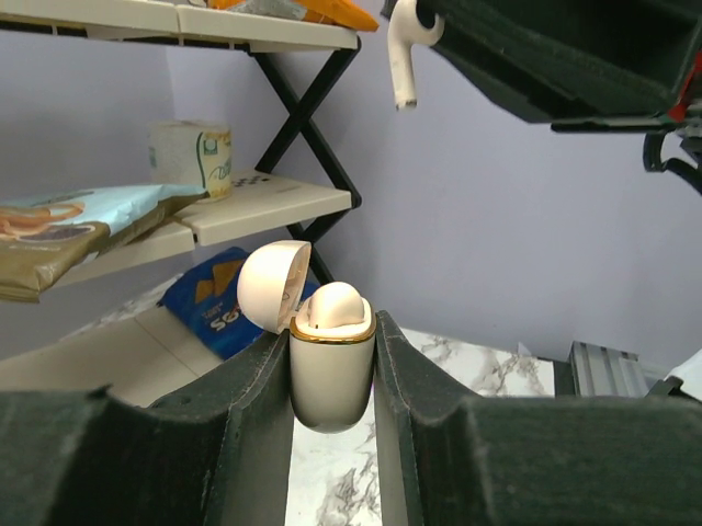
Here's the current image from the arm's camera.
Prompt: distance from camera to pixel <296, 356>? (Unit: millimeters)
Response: Roughly 106mm from the viewpoint.

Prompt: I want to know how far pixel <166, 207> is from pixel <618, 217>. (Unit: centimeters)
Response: Best guess: 57.4cm.

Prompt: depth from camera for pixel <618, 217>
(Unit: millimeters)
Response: 586mm.

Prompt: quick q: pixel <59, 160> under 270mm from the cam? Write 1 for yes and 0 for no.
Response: 0

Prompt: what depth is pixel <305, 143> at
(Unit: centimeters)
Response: That's 67.8cm.

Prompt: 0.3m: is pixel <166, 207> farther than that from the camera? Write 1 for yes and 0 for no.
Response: 1

